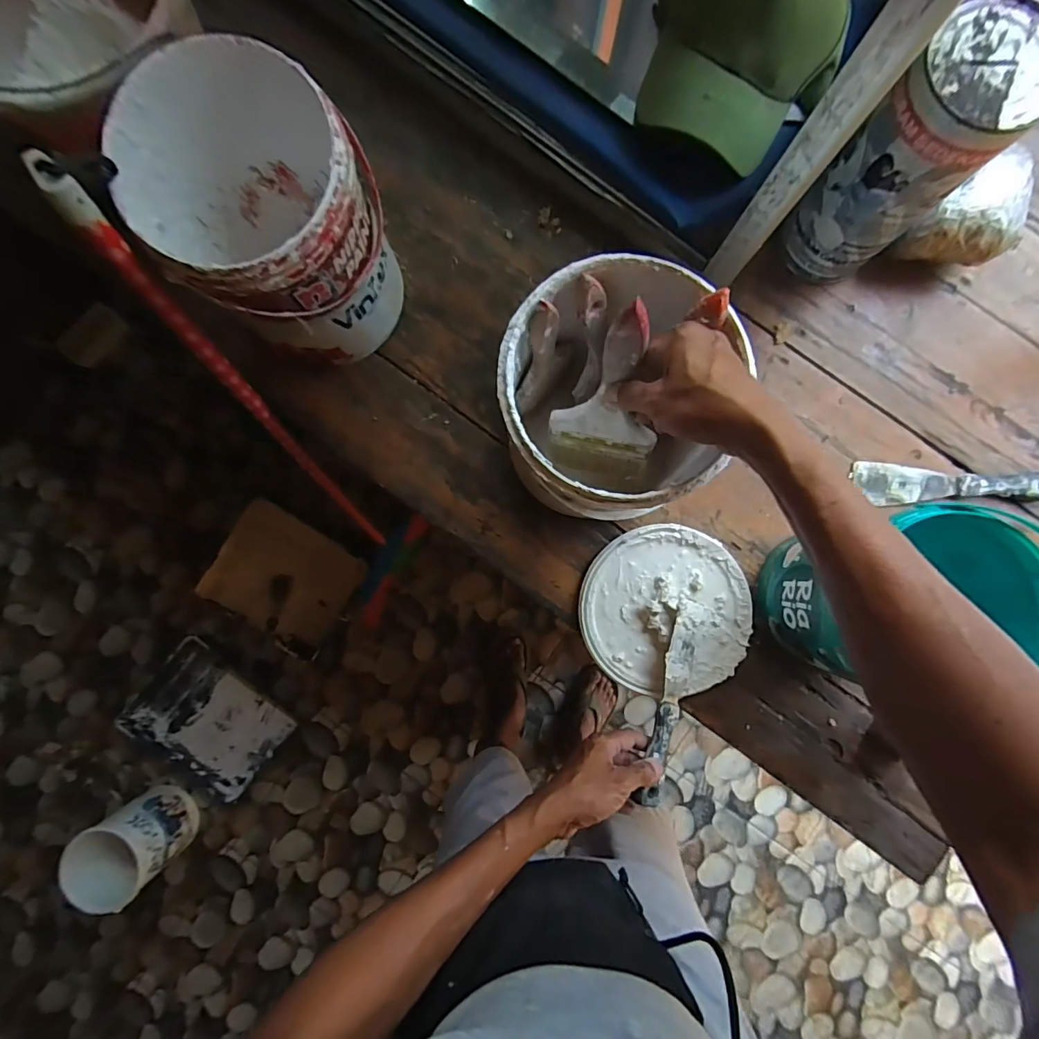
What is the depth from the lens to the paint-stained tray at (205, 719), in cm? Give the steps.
Opposite edges: (151, 678), (259, 771)
True size across the view ≈ 36.3 cm
Size in the image = √((259 - 151)² + (771 - 678)²) = 143 px
Focal length ≈ 470 px
Distance = focal length · true size / size in the image = 470 · 36.3 / 143 = 119.3 cm
